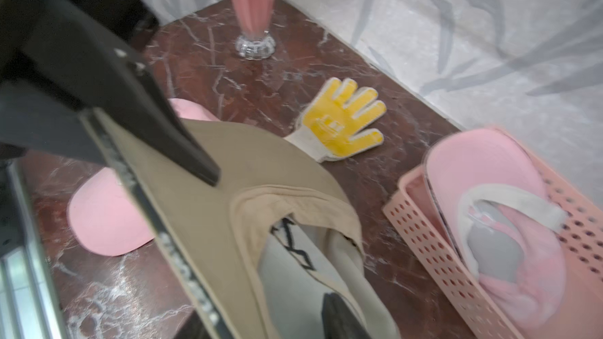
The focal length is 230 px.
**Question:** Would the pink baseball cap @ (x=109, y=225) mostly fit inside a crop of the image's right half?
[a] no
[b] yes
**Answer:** a

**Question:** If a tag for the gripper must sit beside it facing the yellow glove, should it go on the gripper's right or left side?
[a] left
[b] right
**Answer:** b

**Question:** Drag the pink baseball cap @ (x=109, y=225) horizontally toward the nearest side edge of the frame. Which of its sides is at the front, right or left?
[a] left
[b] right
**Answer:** a

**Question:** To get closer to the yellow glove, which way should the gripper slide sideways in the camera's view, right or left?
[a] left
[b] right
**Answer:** b

